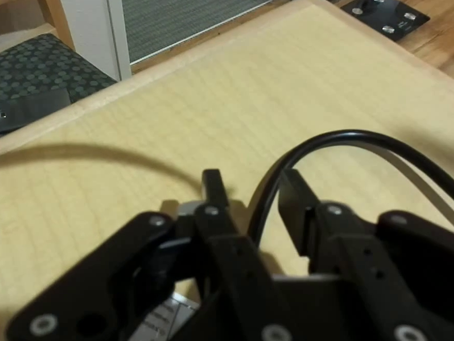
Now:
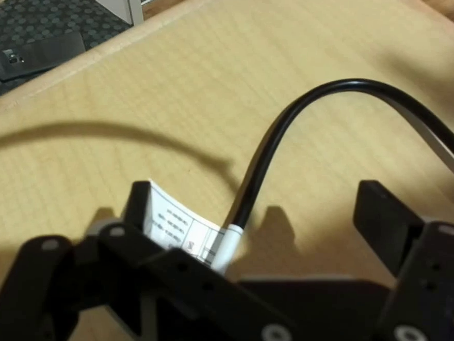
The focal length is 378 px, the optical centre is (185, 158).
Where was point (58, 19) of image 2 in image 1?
[44, 75]
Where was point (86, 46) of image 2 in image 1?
[72, 102]
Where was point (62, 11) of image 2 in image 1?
[50, 68]
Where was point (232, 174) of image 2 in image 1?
hidden
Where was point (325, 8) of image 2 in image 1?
[324, 65]
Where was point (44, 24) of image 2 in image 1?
[30, 80]
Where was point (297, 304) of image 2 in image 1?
on the gripper
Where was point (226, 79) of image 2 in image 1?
[223, 137]
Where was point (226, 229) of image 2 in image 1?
hidden
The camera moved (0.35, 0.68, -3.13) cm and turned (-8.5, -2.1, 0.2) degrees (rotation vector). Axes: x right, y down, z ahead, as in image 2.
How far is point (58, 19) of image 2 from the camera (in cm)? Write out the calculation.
Same point in image 1: (44, 75)
Lens distortion: small
With the camera's turn undone = (44, 75) rotated by (8.5, 2.1, -0.2) degrees = (53, 16)
Parallax in x = 53 - 58 = -5 px, too small to triangulate
Estimated depth ≈ 69.3 cm
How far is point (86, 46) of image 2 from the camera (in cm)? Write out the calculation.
Same point in image 1: (72, 102)
Lens distortion: small
With the camera's turn undone = (72, 102) rotated by (8.5, 2.1, -0.2) degrees = (83, 44)
Parallax in x = 83 - 86 = -3 px, too small to triangulate
Estimated depth ≈ 65.7 cm
